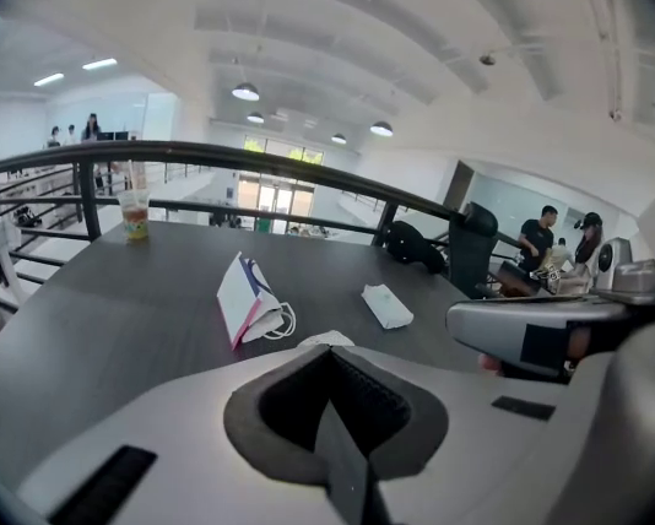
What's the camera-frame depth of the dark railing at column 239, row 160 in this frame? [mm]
561 millimeters
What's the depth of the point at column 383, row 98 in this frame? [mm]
4083 millimeters
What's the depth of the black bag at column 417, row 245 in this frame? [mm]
644 millimeters
